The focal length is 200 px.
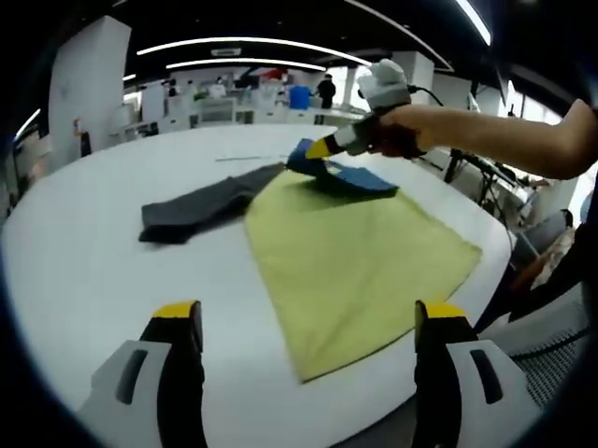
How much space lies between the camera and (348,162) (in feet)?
1.854

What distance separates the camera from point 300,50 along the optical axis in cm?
418.8

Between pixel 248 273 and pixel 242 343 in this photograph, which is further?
pixel 248 273

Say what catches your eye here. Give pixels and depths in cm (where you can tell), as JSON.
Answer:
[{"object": "dark grey sleeve", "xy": [202, 207], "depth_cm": 28.9}, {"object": "white worktop", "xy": [84, 261]}, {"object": "garment", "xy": [351, 177]}, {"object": "yellow-green template", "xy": [359, 257], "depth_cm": 24.6}]

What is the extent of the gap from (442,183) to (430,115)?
52.6 centimetres

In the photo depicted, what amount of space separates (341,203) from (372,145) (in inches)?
5.00

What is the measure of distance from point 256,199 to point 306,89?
8.516ft

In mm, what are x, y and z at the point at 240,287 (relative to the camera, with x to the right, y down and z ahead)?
(-70, 70, 190)

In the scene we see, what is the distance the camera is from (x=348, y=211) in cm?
33.4

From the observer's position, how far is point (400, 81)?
0.646 feet

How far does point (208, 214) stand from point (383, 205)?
1.027 feet

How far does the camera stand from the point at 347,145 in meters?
0.250

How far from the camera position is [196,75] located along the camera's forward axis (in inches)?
153.23

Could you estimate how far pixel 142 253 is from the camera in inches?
7.79

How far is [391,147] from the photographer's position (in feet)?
0.798

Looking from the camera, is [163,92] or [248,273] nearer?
[248,273]

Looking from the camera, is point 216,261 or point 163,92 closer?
point 216,261

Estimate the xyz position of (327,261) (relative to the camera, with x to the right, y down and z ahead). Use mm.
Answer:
(24, 50, 234)
